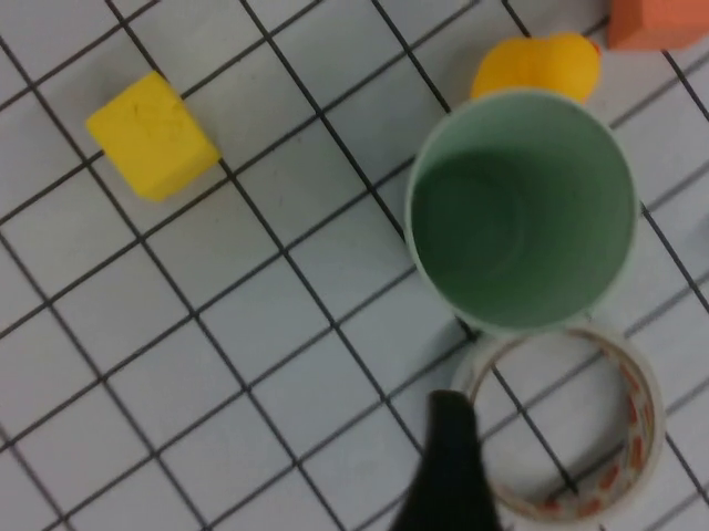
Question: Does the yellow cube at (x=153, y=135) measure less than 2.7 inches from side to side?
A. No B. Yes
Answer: B

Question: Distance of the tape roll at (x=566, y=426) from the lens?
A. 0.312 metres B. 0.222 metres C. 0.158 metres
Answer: A

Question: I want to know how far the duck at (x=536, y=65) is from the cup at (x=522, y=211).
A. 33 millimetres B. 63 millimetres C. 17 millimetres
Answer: B

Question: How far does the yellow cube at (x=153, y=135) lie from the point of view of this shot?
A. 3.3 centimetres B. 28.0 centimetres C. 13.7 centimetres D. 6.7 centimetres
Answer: B

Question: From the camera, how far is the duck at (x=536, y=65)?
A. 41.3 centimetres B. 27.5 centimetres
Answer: B

